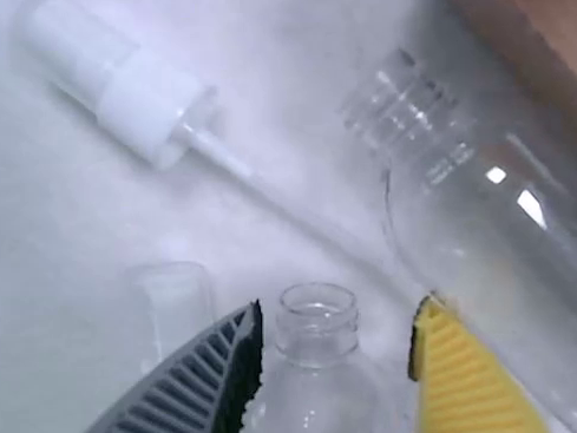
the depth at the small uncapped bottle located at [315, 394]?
It's about 140 millimeters away.

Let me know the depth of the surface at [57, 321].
Approximately 162 millimeters.

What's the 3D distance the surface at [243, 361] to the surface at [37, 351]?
approx 84 millimeters

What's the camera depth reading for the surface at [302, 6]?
Somewhere near 131 millimeters.

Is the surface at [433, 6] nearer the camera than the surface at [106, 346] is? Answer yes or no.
yes

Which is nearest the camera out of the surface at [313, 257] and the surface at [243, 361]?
the surface at [243, 361]

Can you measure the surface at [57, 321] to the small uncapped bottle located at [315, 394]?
82 millimeters

